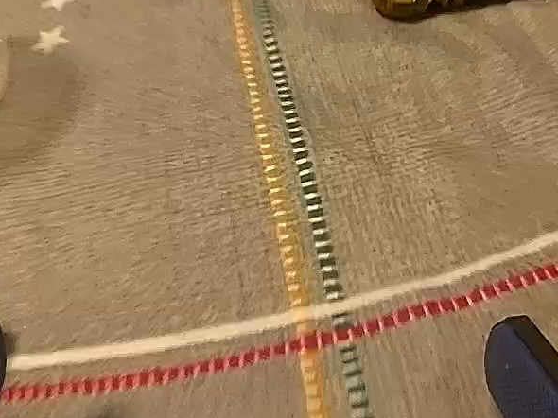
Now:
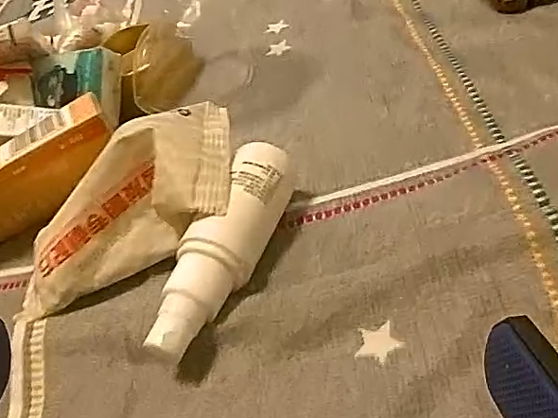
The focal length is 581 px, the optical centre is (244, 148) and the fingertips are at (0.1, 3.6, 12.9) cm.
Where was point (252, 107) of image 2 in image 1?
out of view
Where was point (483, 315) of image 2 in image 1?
out of view
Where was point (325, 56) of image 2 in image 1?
[107, 65]
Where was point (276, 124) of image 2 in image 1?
[8, 194]
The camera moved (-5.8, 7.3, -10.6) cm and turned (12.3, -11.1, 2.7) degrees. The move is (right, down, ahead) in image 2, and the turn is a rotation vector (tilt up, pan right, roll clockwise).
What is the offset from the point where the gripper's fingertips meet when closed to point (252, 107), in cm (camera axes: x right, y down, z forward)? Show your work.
In image 1: out of view, so can't triangulate
Estimated depth ≈ 32.0 cm
Right of the camera = (x − centre x) × depth ÷ focal length = (252 − 244) × 32.0 ÷ 581 = 0.4 cm
Down from the camera = (y − centre y) × depth ÷ focal length = (107 − 148) × 32.0 ÷ 581 = -2.3 cm
From the fingertips = (right, down, depth) − fingertips = (0.4, -2.3, 32.0) − (0.1, 3.6, 12.9) = (0.3, -5.9, 19.1) cm
Is that point where the fingertips would close? no
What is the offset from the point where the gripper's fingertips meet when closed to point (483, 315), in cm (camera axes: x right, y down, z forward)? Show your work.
In image 1: out of view, so can't triangulate
Estimated depth ≈ 17.7 cm
Right of the camera ≈ 8.0 cm
Down from the camera ≈ 5.6 cm
From the fingertips = (right, down, depth) − fingertips = (8.0, 5.6, 17.7) − (0.1, 3.6, 12.9) = (7.9, 2.0, 4.8) cm
Is that point where the fingertips would close? no
